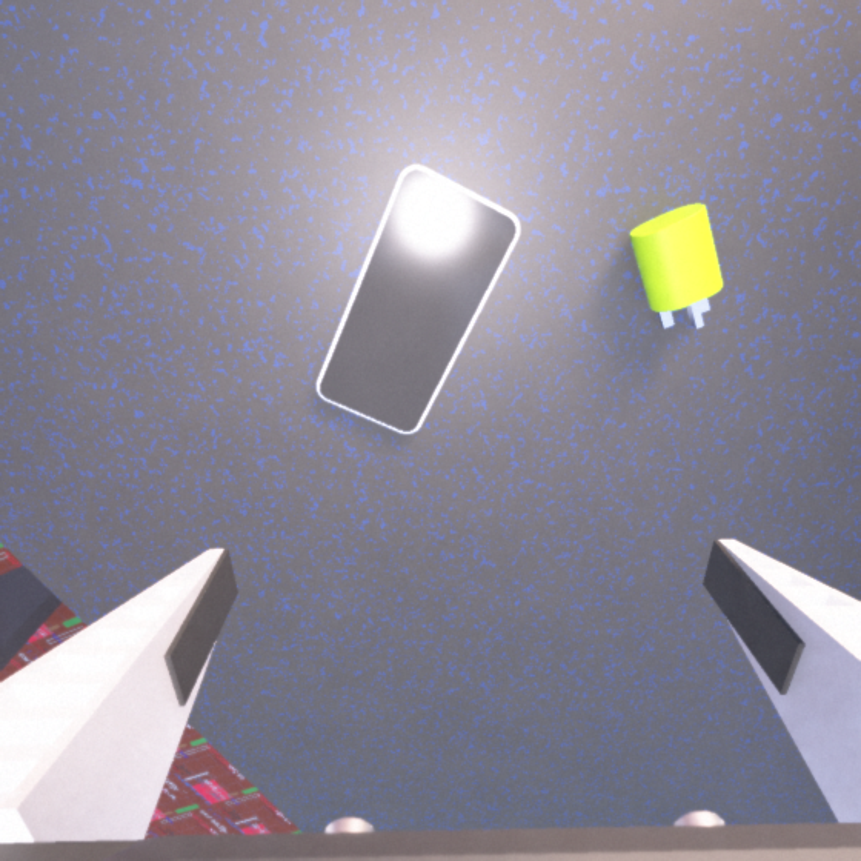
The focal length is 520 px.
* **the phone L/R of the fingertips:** Left
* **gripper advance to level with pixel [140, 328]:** 24.8 cm
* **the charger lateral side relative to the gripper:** Right
